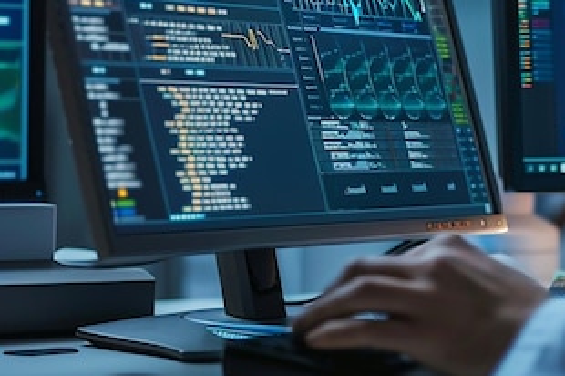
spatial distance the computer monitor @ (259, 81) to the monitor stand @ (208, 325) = 0.27 m
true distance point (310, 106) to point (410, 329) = 0.49 m
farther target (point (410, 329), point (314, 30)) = point (314, 30)
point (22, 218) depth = 2.54 m
